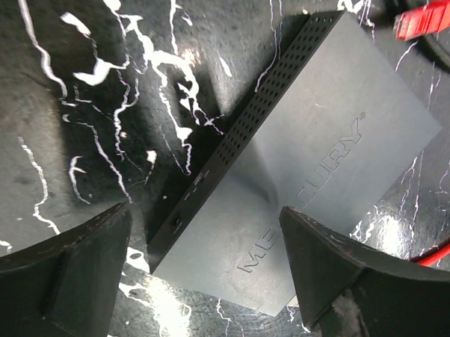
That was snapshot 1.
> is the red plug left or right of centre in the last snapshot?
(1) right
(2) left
1
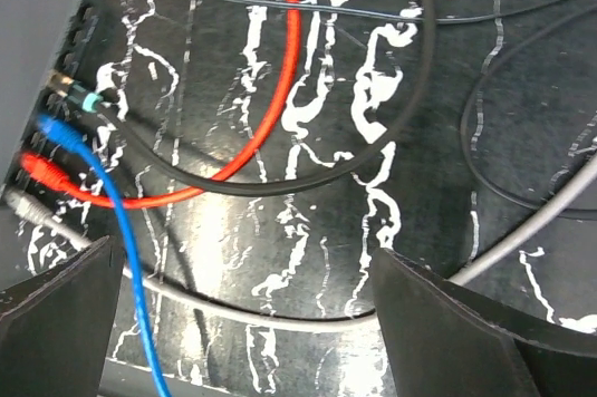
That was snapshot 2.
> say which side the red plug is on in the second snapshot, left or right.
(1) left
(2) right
1
